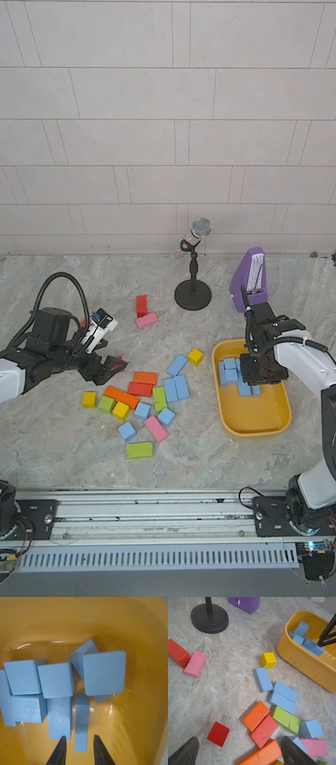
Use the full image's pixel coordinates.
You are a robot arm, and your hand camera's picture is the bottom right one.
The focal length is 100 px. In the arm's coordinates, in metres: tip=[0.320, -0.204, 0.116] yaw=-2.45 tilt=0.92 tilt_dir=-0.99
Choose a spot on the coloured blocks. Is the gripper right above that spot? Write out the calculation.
Coloured blocks: at (256, 716)
Going straight down, the gripper lands at: (233, 736)
Gap right in the picture ≈ 0.044 m
Gap up in the picture ≈ 0.034 m
Picture right, in the arm's axes = (cos(yaw), sin(yaw)) = (cos(-2.45), sin(-2.45)) = (-0.770, -0.638)
Picture up, in the arm's axes = (-sin(yaw), cos(yaw)) = (0.638, -0.770)
Move = gap right × picture right + gap up × picture up = 0.044 × (-0.770, -0.638) + 0.034 × (0.638, -0.770) = (-0.012, -0.054) m
New position = tip + move = (0.320, -0.204) + (-0.012, -0.054) = (0.308, -0.258) m
Distance to move = √((-0.012)² + (-0.054)²) = 0.055 m
Lined up (within 0.02 m)? 0.055 ≥ 0.02, so no
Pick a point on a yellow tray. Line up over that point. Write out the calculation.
Yellow tray: at (314, 670)
Going straight down, the gripper lands at: (233, 736)
Gap right in the picture ≈ 0.196 m
Gap up in the picture ≈ 0.136 m
Picture right, in the arm's axes = (cos(yaw), sin(yaw)) = (cos(-2.45), sin(-2.45)) = (-0.770, -0.638)
Picture up, in the arm's axes = (-sin(yaw), cos(yaw)) = (0.638, -0.770)
Move = gap right × picture right + gap up × picture up = 0.196 × (-0.770, -0.638) + 0.136 × (0.638, -0.770) = (-0.064, -0.230) m
New position = tip + move = (0.320, -0.204) + (-0.064, -0.230) = (0.256, -0.434) m
Distance to move = √((-0.064)² + (-0.230)²) = 0.239 m
Lined up before moving (within 0.02 m)? 0.239 ≥ 0.02, so no
